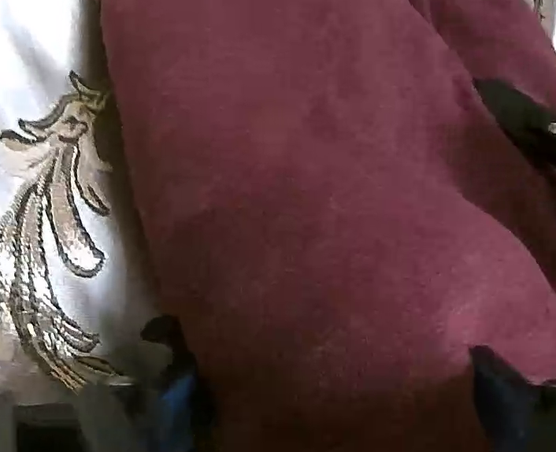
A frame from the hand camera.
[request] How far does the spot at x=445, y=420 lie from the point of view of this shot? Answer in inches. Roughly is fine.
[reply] 5 inches
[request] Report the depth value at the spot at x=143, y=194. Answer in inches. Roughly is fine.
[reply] 6 inches
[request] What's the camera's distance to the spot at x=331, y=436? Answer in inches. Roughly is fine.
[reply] 5 inches
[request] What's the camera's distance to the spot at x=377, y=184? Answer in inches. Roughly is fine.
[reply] 6 inches
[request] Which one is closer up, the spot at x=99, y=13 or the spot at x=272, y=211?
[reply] the spot at x=272, y=211
